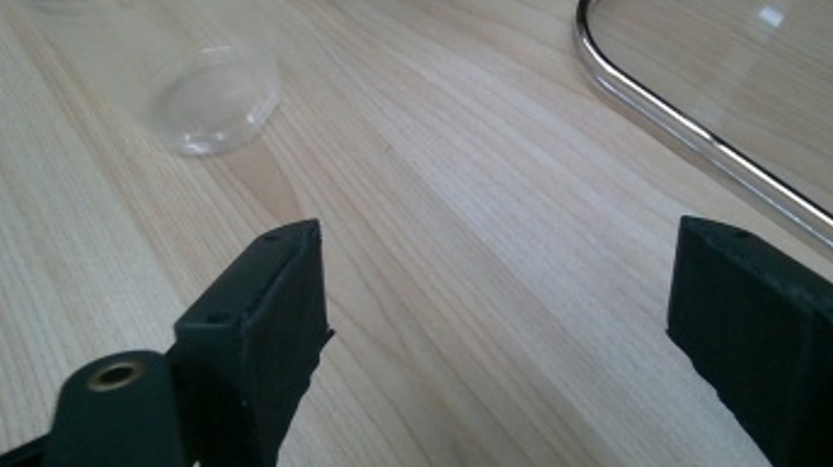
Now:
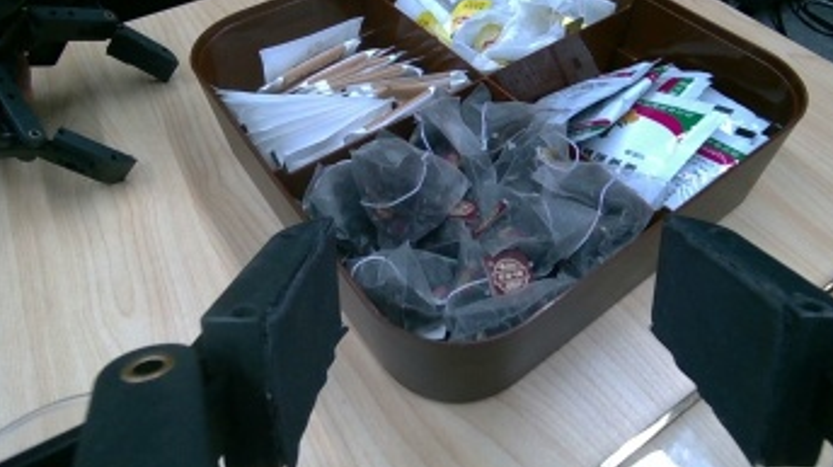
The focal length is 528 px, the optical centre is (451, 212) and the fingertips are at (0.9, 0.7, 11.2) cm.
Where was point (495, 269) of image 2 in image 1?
out of view
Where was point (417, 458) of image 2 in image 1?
[416, 10]
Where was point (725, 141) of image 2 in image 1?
out of view
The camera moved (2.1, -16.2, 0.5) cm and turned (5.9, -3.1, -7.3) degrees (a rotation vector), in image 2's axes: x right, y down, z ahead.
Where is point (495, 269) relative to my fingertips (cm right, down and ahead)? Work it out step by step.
Same point in image 1: out of view, so can't triangulate
Depth ≈ 21.2 cm
Right of the camera = (x − centre x) × depth / focal length = (495 − 451) × 21.2 / 528 = 1.8 cm
Down from the camera = (y − centre y) × depth / focal length = (269 − 212) × 21.2 / 528 = 2.3 cm
Offset = (right, down, depth) − fingertips = (1.8, 2.3, 21.2) − (0.9, 0.7, 11.2) = (0.9, 1.6, 10.0) cm
Between the fingers? no
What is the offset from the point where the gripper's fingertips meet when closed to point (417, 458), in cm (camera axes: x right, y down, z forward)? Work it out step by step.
Same point in image 1: (416, 10)
Lens distortion: small
Without the rotation = (416, 10) rotated by (-5.9, 3.1, 7.3) degrees = (467, 69)
Parallax in y = 69 − 458 = -389 px
Pixels from centre = 69 − 212 = -143 px
Depth = (focal length × move down − pixels from centre × move ahead) / parallax = (528 × (-16.2) − (-143) × 0.5) / (-389) = (-8553.6 − (-71.5)) / (-389) = -8482.1 / (-389) = 21.8 cm
Right of the camera = (x − centre x) × depth / focal length = (417 − 451) × 21.8 / 528 = -1.4 cm
Down from the camera = (y − centre y) × depth / focal length = (458 − 212) × 21.8 / 528 = 10.2 cm
Offset = (right, down, depth) − fingertips = (-1.4, 10.2, 21.8) − (0.9, 0.7, 11.2) = (-2.3, 9.5, 10.6) cm
Between the fingers? no
